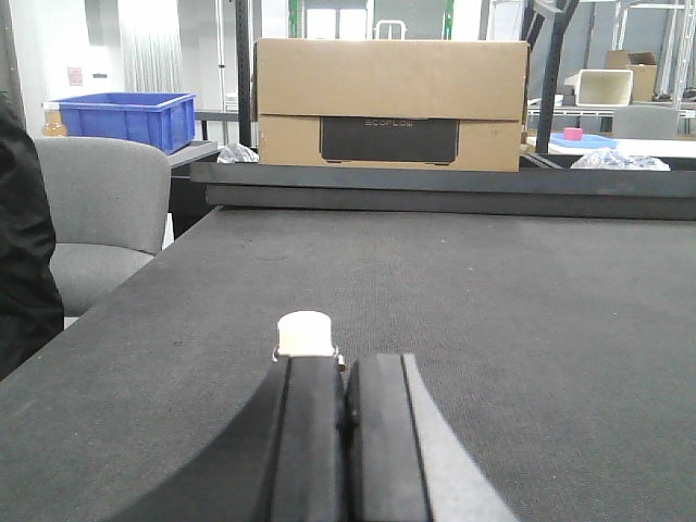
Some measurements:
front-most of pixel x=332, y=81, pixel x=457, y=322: pixel x=457, y=322
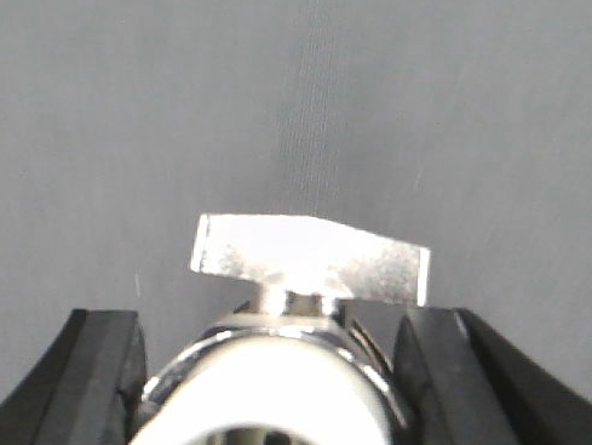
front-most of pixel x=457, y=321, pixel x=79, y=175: pixel x=457, y=321
